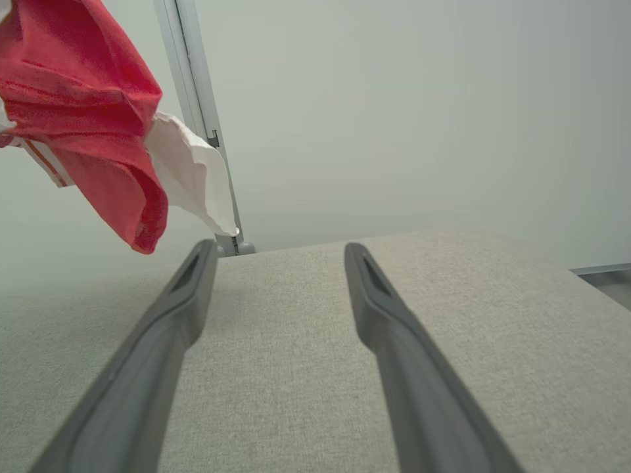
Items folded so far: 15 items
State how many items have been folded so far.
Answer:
15 items
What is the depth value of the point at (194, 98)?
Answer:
~59.3 cm
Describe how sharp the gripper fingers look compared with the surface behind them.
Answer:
Slightly blurry
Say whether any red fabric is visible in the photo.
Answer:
Yes, there is
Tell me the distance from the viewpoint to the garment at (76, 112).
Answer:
~18.2 cm
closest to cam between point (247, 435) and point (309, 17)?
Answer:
point (247, 435)
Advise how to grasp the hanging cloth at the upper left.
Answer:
Pinch a loose fold gently between the fingers and lift slowly to avoid snagging it.
